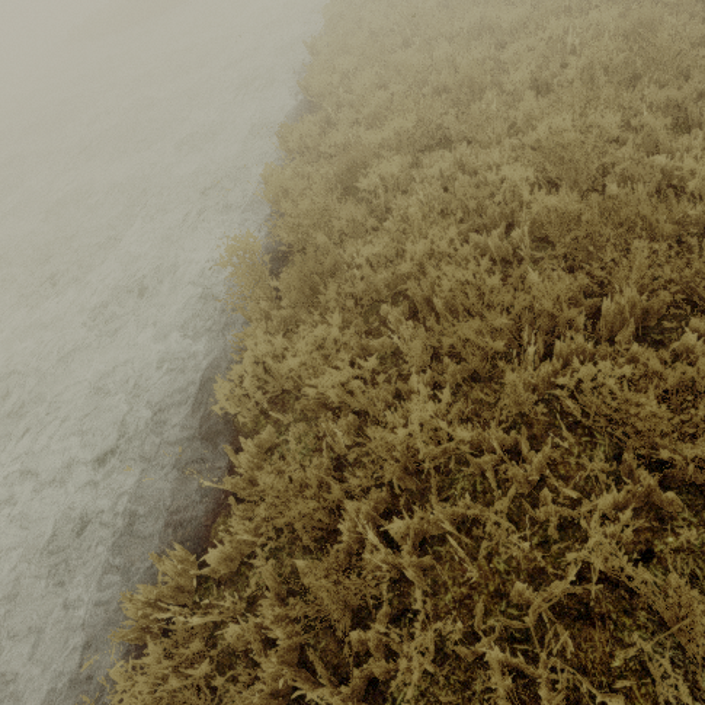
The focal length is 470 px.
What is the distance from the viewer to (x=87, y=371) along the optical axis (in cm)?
638

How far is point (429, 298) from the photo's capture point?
4326 mm

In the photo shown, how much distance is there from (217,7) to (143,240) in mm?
19484

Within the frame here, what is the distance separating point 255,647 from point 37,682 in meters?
2.12

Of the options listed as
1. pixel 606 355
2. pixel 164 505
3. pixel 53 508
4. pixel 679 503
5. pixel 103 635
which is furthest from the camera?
pixel 53 508

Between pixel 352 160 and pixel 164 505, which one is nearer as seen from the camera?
pixel 164 505

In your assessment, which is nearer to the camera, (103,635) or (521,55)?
(103,635)

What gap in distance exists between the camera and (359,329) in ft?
15.2

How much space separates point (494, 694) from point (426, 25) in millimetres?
10405

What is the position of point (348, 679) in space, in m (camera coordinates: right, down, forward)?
(-0.01, 1.96, 3.01)

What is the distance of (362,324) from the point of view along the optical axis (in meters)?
4.63

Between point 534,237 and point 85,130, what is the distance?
50.5 feet

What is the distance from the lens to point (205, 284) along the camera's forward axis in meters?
6.58

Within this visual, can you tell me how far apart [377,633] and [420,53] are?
28.3ft

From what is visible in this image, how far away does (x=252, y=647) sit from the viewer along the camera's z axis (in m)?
3.06

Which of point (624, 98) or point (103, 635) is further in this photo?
point (624, 98)

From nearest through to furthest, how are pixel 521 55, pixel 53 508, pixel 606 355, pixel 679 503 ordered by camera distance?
pixel 679 503
pixel 606 355
pixel 53 508
pixel 521 55

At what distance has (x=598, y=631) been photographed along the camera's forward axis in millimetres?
2631

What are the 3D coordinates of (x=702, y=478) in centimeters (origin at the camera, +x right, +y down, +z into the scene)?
(210, 75, 270)

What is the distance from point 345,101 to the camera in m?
7.83

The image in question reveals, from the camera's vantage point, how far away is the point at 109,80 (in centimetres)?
1836

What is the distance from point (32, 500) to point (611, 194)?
6634mm

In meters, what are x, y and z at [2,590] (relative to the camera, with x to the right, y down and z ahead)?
(-3.15, 2.13, 4.68)
